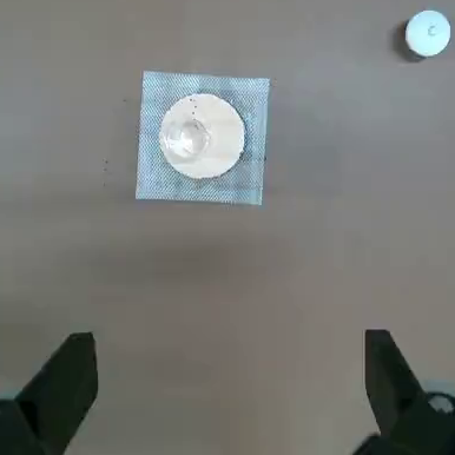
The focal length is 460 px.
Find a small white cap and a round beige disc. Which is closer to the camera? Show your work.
Small white cap: at (427, 31), depth ≈ 53.2 cm
Round beige disc: at (202, 136), depth ≈ 44.3 cm
Compare the depths: 44.3 < 53.2
Closer to the camera: round beige disc
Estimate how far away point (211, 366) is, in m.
0.603
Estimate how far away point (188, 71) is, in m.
0.570
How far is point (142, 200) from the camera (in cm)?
58.5
